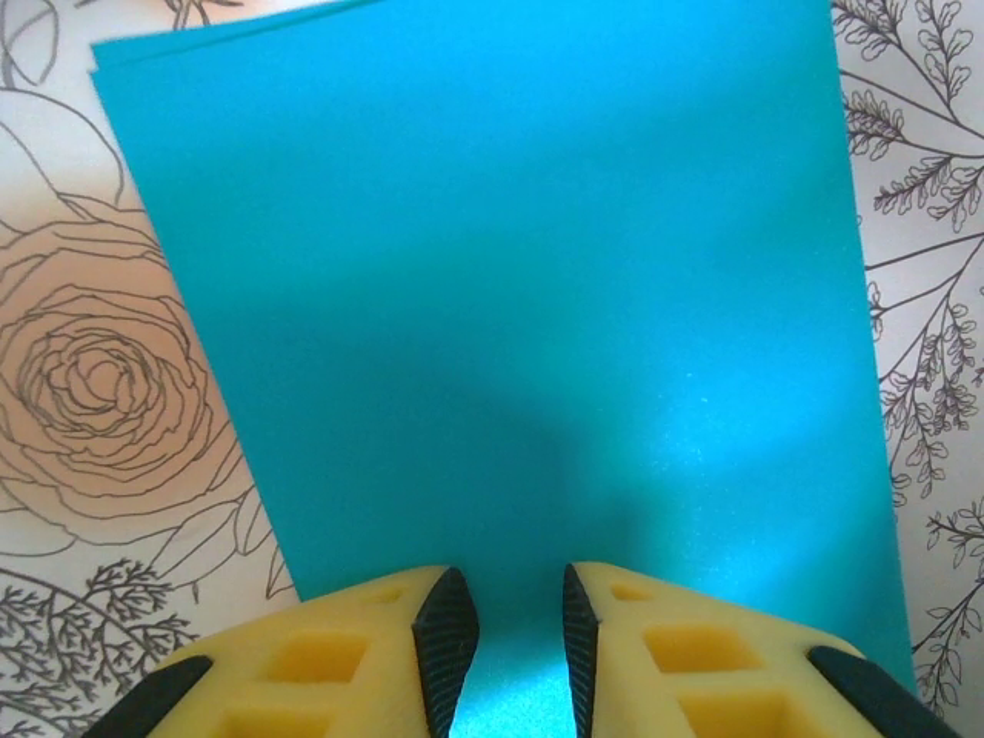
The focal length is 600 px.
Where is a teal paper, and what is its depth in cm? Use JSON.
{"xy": [514, 257], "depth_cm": 8.4}
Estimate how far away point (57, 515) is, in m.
0.076
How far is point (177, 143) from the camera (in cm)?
7.3
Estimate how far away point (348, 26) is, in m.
0.076
